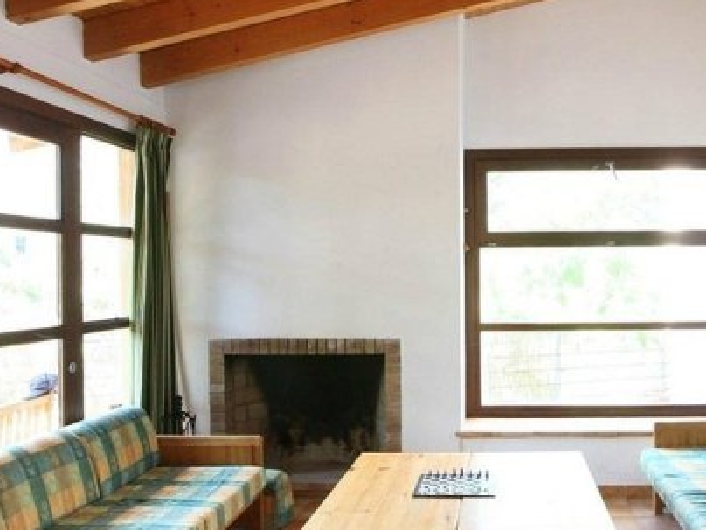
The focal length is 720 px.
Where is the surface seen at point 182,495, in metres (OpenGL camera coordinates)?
(-0.72, -1.04, -3.44)

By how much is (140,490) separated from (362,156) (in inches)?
86.2

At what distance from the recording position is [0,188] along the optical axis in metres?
3.62

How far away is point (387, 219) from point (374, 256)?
0.24 m

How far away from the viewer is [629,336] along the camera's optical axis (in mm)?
4386

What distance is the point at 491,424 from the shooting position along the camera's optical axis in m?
4.46

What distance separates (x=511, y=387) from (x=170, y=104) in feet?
9.13

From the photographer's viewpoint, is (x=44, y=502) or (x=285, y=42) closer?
(x=44, y=502)

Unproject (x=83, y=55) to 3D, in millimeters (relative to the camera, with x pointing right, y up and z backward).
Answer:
(-1297, 1057, -4034)

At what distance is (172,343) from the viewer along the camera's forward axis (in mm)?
4596

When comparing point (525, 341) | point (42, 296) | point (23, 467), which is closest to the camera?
point (23, 467)

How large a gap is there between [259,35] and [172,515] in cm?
257

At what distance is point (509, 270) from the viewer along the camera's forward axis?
4594mm

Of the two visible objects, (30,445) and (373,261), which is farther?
(373,261)

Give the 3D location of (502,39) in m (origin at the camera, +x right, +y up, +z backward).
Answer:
(0.98, 1.44, -4.52)

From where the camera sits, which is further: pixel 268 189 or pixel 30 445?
pixel 268 189

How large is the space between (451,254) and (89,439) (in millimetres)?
2113

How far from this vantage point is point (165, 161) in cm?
464

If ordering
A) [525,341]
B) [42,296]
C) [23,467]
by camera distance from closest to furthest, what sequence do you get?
1. [23,467]
2. [42,296]
3. [525,341]

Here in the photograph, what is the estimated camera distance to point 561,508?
102 inches

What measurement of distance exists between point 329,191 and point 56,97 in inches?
58.0

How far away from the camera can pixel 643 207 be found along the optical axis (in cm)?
434

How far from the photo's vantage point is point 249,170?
4652mm
